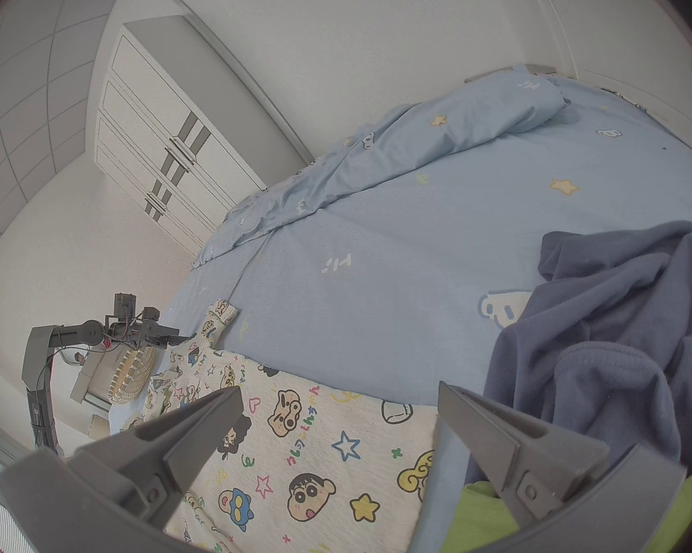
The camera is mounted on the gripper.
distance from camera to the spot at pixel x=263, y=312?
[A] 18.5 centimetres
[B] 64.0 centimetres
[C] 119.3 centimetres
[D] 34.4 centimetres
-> [D] 34.4 centimetres
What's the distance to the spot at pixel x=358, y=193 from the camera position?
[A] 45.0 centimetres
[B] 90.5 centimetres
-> [A] 45.0 centimetres
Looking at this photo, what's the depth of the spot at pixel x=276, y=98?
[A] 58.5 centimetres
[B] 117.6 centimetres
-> [B] 117.6 centimetres
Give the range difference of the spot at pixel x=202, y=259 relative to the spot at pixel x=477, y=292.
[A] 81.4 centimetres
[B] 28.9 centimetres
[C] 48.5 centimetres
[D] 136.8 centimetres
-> [A] 81.4 centimetres
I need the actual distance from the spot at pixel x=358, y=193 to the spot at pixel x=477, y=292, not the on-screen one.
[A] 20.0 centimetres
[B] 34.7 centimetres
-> [B] 34.7 centimetres
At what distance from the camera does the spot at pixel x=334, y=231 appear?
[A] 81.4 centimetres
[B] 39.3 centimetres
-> [B] 39.3 centimetres
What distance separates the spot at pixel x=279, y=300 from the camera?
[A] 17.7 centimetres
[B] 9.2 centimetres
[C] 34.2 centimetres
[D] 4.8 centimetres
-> [C] 34.2 centimetres
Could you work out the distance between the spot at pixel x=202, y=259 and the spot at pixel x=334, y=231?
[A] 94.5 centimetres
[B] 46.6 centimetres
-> [A] 94.5 centimetres
